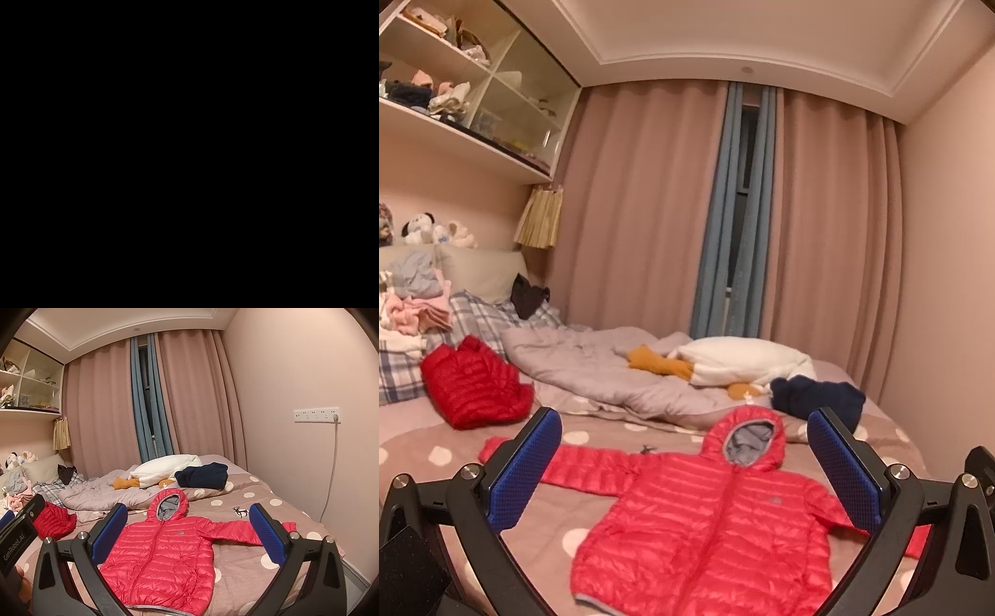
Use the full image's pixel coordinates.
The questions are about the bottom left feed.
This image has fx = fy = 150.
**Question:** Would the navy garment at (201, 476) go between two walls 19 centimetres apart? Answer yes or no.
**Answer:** Yes

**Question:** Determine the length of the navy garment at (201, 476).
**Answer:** 33.1 centimetres

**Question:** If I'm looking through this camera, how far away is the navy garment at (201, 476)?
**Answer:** 89.3 centimetres

